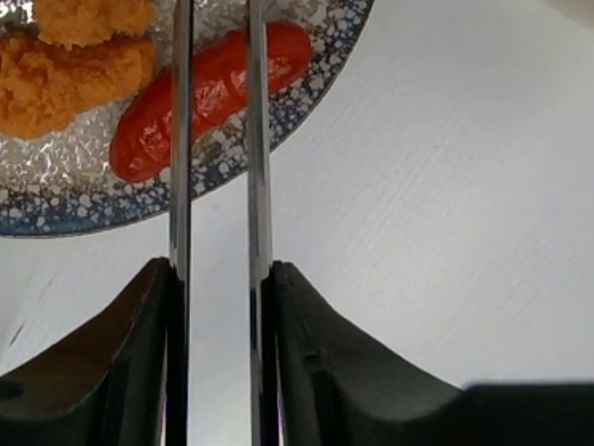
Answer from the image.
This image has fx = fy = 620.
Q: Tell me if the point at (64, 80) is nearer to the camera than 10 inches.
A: yep
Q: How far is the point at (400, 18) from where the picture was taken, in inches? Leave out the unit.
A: 10.6
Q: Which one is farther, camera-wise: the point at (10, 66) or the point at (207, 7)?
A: point at (207, 7)
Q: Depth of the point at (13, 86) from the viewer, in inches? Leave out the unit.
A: 8.2
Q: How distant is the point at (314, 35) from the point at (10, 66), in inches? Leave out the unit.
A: 4.6
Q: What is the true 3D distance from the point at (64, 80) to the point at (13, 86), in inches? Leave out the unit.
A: 0.7
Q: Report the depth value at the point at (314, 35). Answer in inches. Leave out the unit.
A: 9.8
